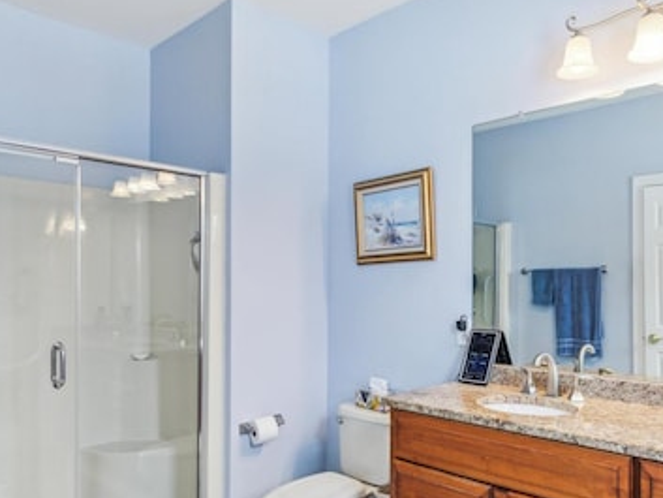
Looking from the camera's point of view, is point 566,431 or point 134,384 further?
point 134,384

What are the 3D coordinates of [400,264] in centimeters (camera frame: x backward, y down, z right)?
(-260, 7, 33)

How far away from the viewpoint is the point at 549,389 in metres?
1.90

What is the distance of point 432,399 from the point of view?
1857 millimetres

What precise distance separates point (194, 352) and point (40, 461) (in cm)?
85

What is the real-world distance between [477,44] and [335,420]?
1.93 m

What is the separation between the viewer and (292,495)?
2274 mm

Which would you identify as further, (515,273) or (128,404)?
(128,404)

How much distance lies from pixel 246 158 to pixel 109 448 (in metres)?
1.50

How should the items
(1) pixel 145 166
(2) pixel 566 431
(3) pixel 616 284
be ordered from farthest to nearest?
(1) pixel 145 166 → (3) pixel 616 284 → (2) pixel 566 431

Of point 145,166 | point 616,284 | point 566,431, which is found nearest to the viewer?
point 566,431

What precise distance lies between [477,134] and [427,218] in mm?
422

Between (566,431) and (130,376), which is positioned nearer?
(566,431)

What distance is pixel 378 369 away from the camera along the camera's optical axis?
2671 millimetres

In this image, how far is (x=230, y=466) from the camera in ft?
8.51

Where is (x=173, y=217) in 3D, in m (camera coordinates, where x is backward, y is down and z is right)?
(-2.79, -0.14, -0.72)

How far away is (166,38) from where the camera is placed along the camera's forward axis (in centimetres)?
324

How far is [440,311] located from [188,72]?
5.87ft

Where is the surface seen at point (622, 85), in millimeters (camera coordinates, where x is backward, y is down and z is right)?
(-1843, -567, 1011)

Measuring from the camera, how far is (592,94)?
75.7 inches

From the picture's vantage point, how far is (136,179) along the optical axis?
2739mm

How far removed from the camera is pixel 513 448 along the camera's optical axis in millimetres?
1513

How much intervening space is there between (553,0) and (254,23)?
1.41m
